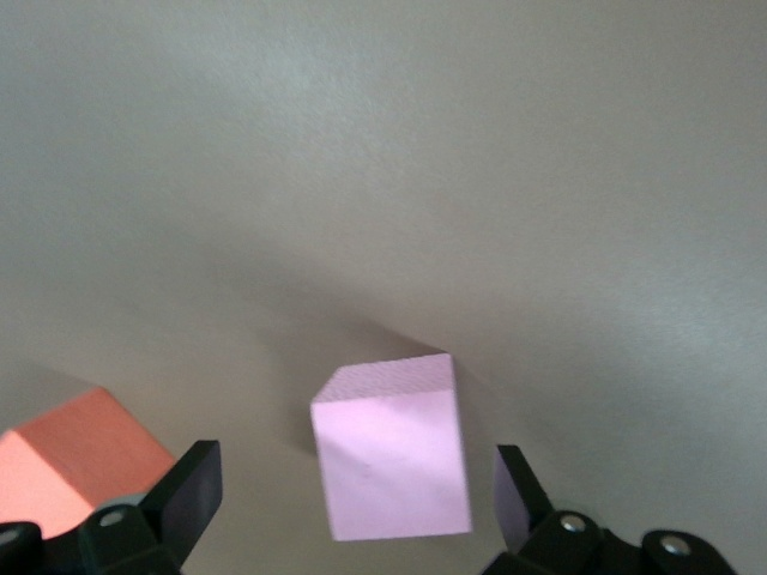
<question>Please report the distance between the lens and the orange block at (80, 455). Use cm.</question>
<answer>22.9 cm</answer>
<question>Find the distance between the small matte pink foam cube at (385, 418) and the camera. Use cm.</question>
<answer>19.1 cm</answer>
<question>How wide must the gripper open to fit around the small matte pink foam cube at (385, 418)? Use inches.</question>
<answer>2.3 in</answer>
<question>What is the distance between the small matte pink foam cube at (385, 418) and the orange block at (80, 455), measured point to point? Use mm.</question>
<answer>160 mm</answer>
